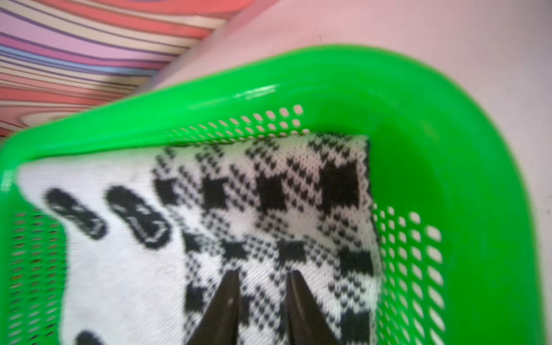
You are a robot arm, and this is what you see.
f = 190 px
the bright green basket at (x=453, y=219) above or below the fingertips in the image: above
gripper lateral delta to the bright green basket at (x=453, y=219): 6.4 cm to the right
